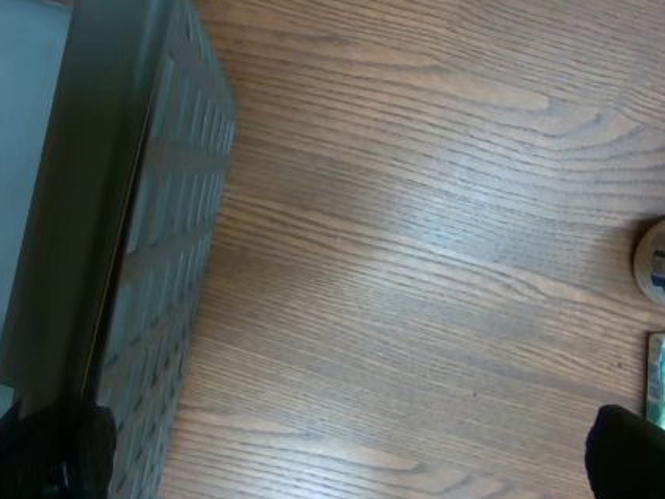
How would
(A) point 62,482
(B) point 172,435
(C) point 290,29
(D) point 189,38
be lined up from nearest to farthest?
1. (A) point 62,482
2. (D) point 189,38
3. (C) point 290,29
4. (B) point 172,435

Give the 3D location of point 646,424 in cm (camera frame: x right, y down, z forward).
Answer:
(5.0, 2.8, 8.0)

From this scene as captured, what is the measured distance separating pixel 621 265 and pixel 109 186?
37.1 centimetres

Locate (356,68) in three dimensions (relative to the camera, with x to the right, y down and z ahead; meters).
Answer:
(0.017, -0.127, 0.358)

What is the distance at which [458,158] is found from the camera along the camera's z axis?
36.3 centimetres

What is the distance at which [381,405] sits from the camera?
0.387 m

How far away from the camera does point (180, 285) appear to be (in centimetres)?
24.9

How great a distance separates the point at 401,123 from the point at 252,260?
0.146 m

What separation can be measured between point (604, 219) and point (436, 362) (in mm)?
161

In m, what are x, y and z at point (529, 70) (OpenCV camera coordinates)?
(0.139, -0.126, 0.354)

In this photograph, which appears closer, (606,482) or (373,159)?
(606,482)

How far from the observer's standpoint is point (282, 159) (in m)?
0.367

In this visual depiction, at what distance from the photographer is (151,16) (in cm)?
9.8

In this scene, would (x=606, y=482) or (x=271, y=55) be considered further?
(x=271, y=55)

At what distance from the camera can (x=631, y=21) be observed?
34.8 cm

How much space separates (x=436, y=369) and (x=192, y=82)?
0.283 m

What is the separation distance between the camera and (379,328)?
379 millimetres

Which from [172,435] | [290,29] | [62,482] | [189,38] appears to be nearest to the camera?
[62,482]

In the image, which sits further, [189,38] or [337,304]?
[337,304]

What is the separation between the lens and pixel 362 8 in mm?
353

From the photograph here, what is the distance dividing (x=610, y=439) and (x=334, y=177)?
11.68 inches

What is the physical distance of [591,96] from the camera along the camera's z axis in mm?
355

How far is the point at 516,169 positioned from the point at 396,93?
0.101 metres
